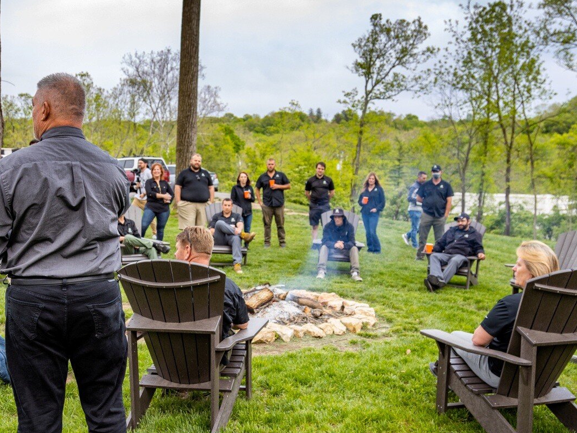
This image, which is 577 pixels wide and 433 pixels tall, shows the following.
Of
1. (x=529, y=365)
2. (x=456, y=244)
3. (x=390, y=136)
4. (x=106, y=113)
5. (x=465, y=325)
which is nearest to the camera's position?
(x=529, y=365)

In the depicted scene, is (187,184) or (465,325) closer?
(465,325)

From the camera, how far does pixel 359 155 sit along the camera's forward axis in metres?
20.5

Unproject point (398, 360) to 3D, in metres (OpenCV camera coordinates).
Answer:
(0.95, 1.25, 4.62)

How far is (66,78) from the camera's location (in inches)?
79.7

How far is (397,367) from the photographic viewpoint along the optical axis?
175 inches

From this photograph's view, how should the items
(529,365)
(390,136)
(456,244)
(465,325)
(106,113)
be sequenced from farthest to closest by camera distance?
(106,113) > (390,136) > (456,244) > (465,325) > (529,365)

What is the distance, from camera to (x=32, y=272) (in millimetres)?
1846

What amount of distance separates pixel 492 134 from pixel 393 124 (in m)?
3.97

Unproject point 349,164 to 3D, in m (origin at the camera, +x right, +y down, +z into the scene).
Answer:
(2.36, -2.01, 20.91)

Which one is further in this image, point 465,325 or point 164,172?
point 164,172

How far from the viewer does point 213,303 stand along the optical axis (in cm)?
302

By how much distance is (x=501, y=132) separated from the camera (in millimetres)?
23908

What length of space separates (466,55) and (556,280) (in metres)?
19.5

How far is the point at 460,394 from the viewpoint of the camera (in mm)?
3379

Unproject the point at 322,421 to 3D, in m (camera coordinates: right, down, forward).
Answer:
(0.21, 1.32, 3.37)

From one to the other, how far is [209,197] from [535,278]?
7271 millimetres

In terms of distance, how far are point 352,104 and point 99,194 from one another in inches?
704

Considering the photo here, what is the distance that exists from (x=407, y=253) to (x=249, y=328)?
8.42m

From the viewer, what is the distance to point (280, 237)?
36.4 ft

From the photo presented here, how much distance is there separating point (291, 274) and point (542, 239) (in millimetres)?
16925

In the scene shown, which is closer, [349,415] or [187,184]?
[349,415]

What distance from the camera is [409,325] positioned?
590 cm
